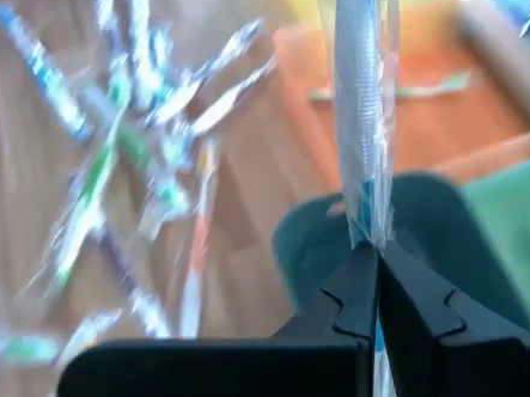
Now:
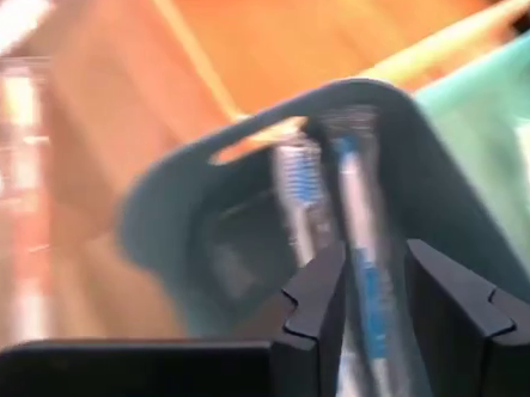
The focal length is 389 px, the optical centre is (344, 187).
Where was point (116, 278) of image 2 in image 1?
[244, 282]
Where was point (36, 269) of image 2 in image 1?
[197, 266]
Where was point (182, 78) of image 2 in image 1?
[302, 158]
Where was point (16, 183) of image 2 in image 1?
[195, 210]
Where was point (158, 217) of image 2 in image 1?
[291, 238]
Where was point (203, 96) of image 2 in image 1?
[315, 171]
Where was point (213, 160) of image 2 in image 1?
[327, 214]
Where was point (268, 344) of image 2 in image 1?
on the gripper
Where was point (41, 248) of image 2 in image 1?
[202, 253]
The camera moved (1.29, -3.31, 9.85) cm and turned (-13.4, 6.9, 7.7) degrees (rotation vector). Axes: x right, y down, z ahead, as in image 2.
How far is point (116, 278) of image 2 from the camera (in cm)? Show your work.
Same point in image 1: (244, 282)
Lens distortion: small
Corrected for the turn = (244, 282) rotated by (13.4, -6.9, -7.7) degrees = (204, 207)
Shift in x = 204 - 116 = 88 px
Pixels from centre = 204 - 344 = -140 px
Depth = (focal length · move right - pixels from centre · move ahead) / shift = (389 · 1.29 - (-140) · 9.85) / 88 = (501.81 - (-1379)) / 88 = 1880.81 / 88 = 21.4 cm
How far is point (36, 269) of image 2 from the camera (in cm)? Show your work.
Same point in image 1: (197, 266)
Lens distortion: small
Corrected for the turn = (197, 266) rotated by (13.4, -6.9, -7.7) degrees = (152, 198)
Shift in x = 152 - 36 = 116 px
Pixels from centre = 152 - 344 = -192 px
Depth = (focal length · move right - pixels from centre · move ahead) / shift = (389 · 1.29 - (-192) · 9.85) / 116 = (501.81 - (-1891.2)) / 116 = 2393.01 / 116 = 20.6 cm
